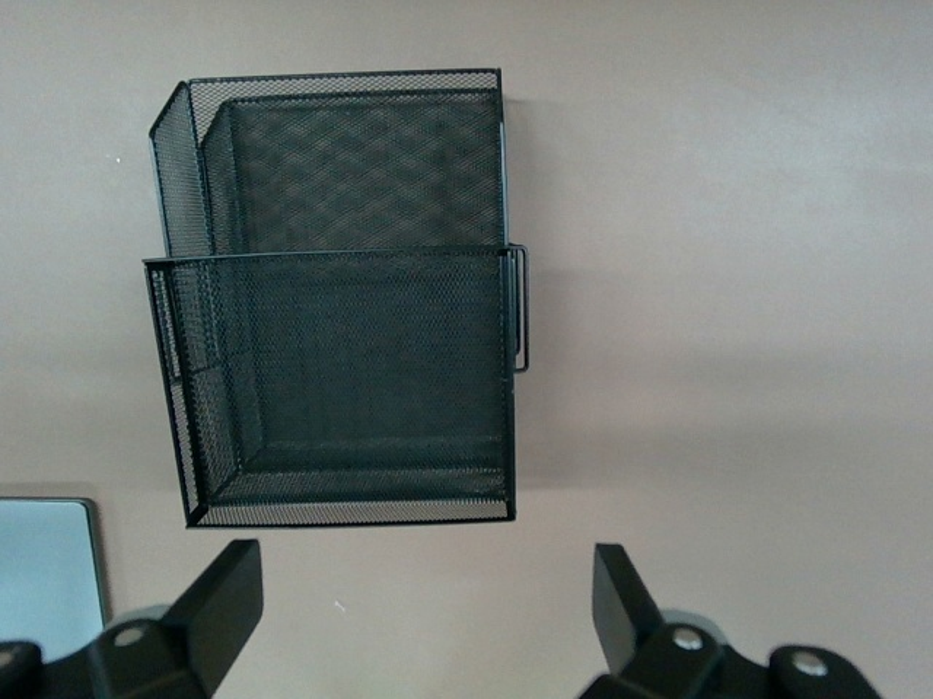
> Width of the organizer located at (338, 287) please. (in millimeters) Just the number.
262
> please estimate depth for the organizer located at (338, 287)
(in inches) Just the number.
20.7
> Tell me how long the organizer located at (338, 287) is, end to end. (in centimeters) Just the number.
37.7
